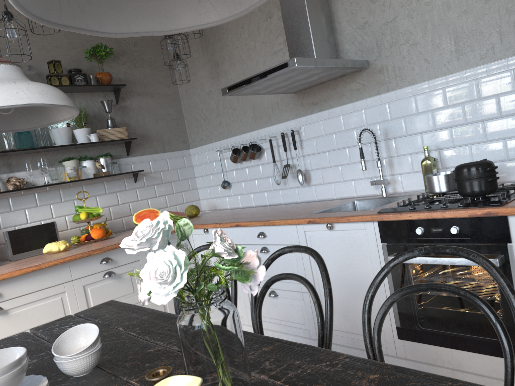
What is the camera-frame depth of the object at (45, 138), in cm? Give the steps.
Opposite edges: (42, 127), (45, 146)
Real size across the view: about 15.3 cm
Apparent size = sqrt((45 - 42)^2 + (146 - 127)^2) = 19 px
Focal length: about 450 px
Distance from the camera = focal length * real size / apparent size = 450 * 15.3 / 19 = 362.4 cm
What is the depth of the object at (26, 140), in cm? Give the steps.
Opposite edges: (17, 140), (33, 138)
Real size across the view: about 12.9 cm
Apparent size = sqrt((33 - 17)^2 + (140 - 138)^2) = 16 px
Distance from the camera = focal length * real size / apparent size = 450 * 12.9 / 16 = 362.8 cm
